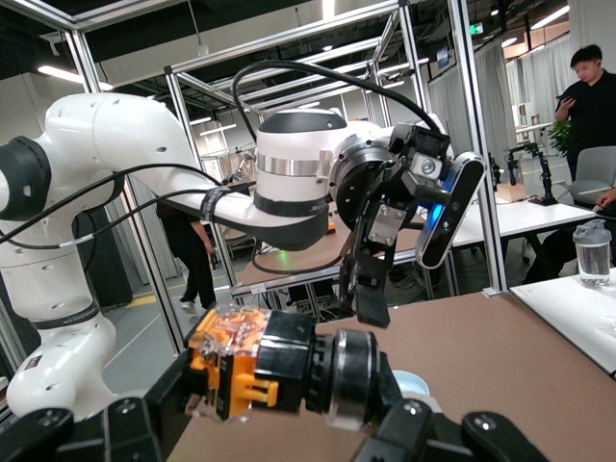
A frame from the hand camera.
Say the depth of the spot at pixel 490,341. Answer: approx. 39.6 inches
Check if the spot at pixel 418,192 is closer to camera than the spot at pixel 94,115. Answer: yep
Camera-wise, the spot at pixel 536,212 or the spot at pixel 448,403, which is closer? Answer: the spot at pixel 448,403
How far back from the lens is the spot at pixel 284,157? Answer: approx. 15.8 inches
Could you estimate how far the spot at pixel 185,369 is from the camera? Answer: approx. 5.4 inches
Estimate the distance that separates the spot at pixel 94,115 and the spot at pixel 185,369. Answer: approx. 17.8 inches
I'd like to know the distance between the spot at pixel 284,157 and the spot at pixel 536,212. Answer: approx. 84.4 inches
